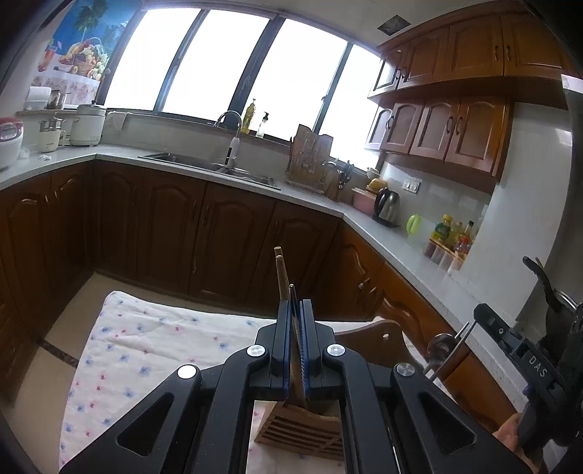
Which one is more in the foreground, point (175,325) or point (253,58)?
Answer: point (175,325)
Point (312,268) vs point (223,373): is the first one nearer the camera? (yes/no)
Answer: no
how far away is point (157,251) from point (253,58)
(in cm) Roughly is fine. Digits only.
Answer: 140
